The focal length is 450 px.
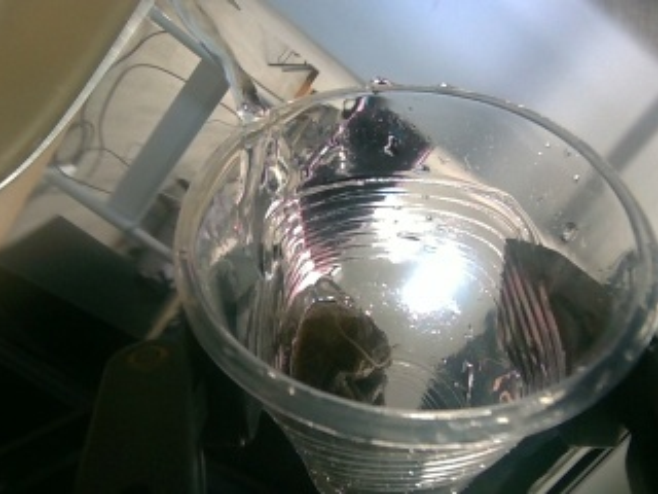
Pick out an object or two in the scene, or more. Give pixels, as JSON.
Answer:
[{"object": "clear plastic cup", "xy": [422, 278]}, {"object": "wet brown tea bag", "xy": [340, 350]}]

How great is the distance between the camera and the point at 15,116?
0.401 feet

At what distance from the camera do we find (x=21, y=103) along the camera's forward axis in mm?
123

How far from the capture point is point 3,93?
121 mm

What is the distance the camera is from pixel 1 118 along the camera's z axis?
12.1cm

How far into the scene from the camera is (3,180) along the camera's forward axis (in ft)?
0.401

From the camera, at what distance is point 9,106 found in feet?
0.400
